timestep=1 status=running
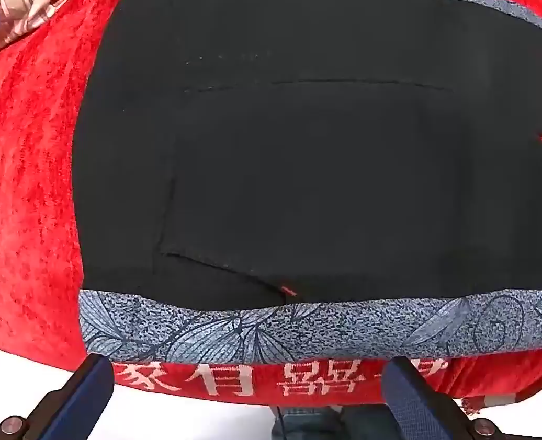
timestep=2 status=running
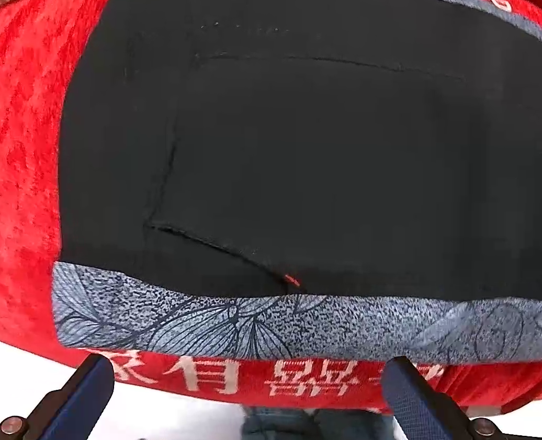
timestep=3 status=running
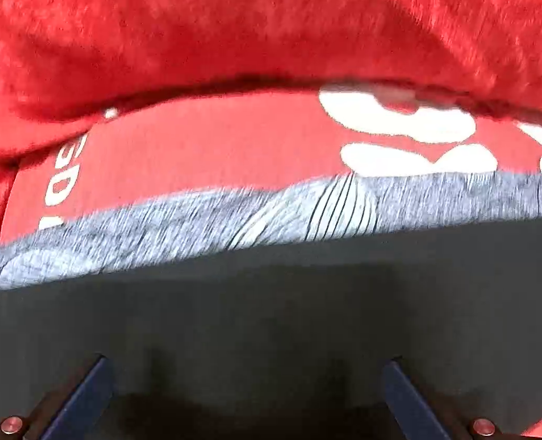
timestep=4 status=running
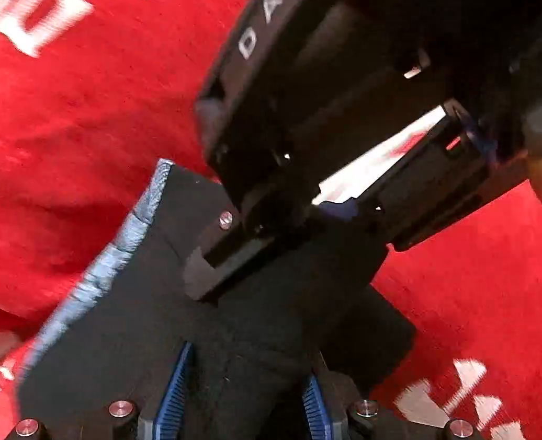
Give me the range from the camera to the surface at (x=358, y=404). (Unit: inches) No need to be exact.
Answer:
Approx. 3 inches
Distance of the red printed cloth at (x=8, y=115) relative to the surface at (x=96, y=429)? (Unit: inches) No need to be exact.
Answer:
Approx. 11 inches
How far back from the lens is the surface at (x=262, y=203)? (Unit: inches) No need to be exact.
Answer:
Approx. 3 inches
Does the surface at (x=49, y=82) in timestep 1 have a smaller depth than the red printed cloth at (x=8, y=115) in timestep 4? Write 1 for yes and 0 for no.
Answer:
0
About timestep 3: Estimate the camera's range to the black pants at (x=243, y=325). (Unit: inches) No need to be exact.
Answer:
Approx. 6 inches
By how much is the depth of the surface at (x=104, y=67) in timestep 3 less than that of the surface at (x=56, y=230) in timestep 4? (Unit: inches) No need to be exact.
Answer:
4 inches
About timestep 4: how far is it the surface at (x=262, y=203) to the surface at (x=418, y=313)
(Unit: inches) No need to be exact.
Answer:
Approx. 7 inches
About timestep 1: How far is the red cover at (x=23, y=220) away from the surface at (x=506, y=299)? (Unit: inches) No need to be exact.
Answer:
Approx. 16 inches
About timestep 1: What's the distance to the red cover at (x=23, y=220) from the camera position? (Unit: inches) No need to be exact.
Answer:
Approx. 9 inches
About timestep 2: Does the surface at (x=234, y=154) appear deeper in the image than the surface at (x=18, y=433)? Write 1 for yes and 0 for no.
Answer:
1
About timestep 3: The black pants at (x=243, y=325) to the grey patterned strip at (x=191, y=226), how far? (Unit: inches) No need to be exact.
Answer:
Approx. 2 inches
